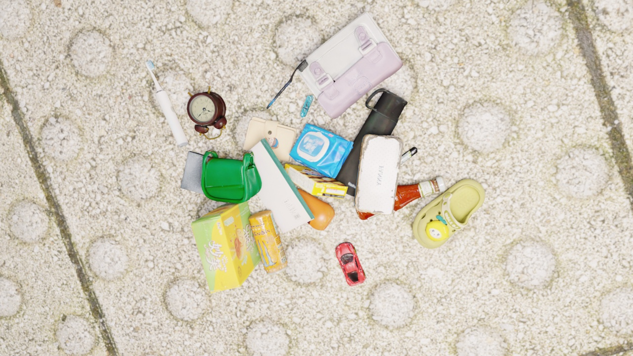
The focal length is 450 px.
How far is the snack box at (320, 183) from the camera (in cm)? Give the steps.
Edge pixels: (284, 168), (345, 195)
True size across the view: about 14.8 cm
Size in the image = sqrt((345 - 284)^2 + (195 - 168)^2) = 67 px
Distance from the camera = focal length * true size / size in the image = 450 * 14.8 / 67 = 99.4 cm
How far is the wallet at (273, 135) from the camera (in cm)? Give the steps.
Edge pixels: (246, 131), (292, 146)
True size across the view: about 11.5 cm
Size in the image = sqrt((292 - 246)^2 + (146 - 131)^2) = 48 px
Distance from the camera = focal length * true size / size in the image = 450 * 11.5 / 48 = 107.8 cm
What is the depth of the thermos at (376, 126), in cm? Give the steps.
Edge pixels: (397, 95), (347, 193)
True size across the view: about 24.8 cm
Size in the image = sqrt((397 - 347)^2 + (193 - 95)^2) = 110 px
Distance from the camera = focal length * true size / size in the image = 450 * 24.8 / 110 = 101.5 cm
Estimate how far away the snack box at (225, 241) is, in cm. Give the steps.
Edge pixels: (217, 207), (239, 286)
True size across the view: about 18.5 cm
Size in the image = sqrt((239 - 217)^2 + (286 - 207)^2) = 82 px
Distance from the camera = focal length * true size / size in the image = 450 * 18.5 / 82 = 101.5 cm
